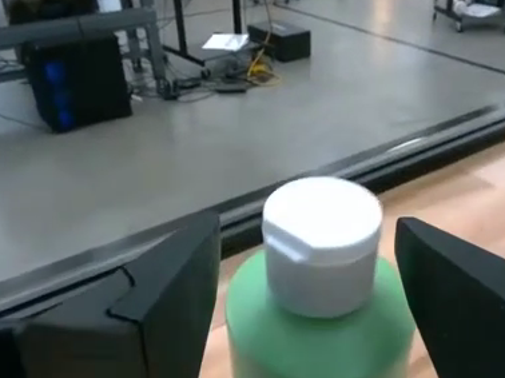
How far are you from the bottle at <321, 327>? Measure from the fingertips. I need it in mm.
23 millimeters
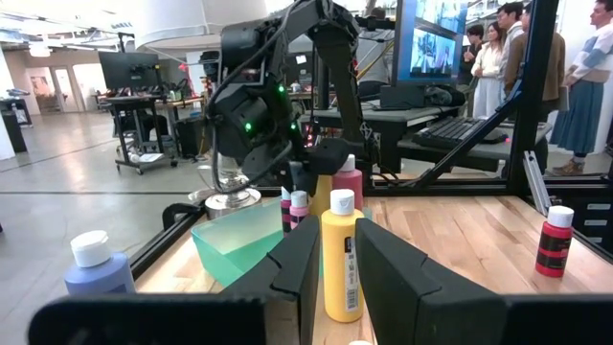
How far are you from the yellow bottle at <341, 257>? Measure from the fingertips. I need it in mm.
255 millimeters
